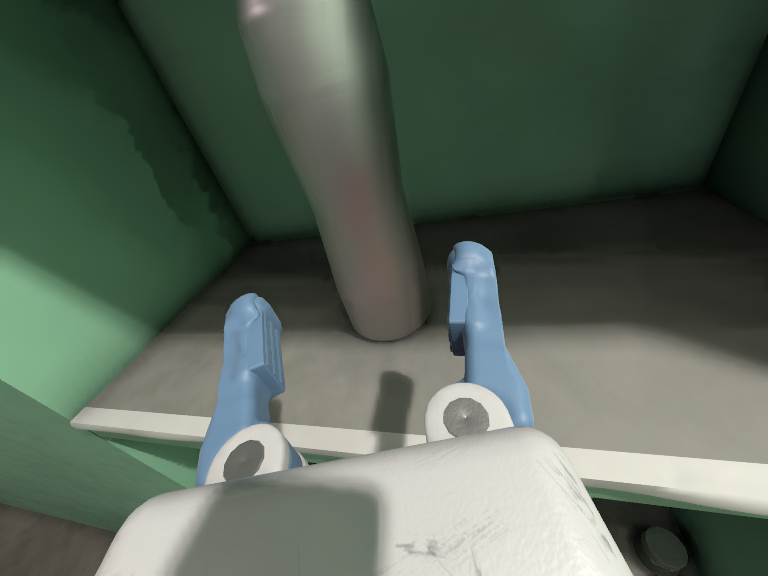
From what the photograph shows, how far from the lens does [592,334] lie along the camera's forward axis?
0.664 ft

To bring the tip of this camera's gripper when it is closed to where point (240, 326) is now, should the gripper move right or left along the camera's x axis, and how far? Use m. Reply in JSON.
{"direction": "left", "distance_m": 0.042}

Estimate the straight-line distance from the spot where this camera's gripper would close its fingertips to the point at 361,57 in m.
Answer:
0.106

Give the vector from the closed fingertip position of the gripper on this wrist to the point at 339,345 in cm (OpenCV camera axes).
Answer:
(-2.8, 4.9, 12.6)

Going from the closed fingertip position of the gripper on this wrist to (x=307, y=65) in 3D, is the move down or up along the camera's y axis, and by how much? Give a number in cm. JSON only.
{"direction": "up", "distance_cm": 9.8}

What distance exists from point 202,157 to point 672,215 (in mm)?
547

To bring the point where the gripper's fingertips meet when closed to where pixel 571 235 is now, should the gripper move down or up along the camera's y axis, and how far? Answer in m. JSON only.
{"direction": "up", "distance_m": 0.053}

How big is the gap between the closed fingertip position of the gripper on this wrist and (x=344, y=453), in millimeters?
116

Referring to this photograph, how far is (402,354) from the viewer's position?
226 millimetres

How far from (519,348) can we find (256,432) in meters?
0.186

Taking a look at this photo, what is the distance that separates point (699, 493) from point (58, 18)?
1.824 ft

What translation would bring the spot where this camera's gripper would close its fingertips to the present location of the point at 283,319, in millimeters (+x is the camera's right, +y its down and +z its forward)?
(-91, 31, 172)

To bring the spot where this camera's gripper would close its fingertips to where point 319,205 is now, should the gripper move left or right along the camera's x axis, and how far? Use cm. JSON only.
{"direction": "left", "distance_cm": 2.9}

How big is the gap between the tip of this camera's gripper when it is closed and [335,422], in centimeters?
11.6

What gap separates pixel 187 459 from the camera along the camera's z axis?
13.79 inches

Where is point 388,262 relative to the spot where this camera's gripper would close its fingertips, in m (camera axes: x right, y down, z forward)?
(0.013, -0.017, 0.072)

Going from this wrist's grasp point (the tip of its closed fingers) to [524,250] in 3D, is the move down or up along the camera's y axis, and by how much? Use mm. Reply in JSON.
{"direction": "up", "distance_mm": 38}

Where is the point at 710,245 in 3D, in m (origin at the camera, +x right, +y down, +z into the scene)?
(0.270, -0.035, 0.242)

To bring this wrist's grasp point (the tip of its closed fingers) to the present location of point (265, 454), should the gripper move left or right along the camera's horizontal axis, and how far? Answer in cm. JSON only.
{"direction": "left", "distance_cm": 1.6}

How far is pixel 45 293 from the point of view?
0.242 meters
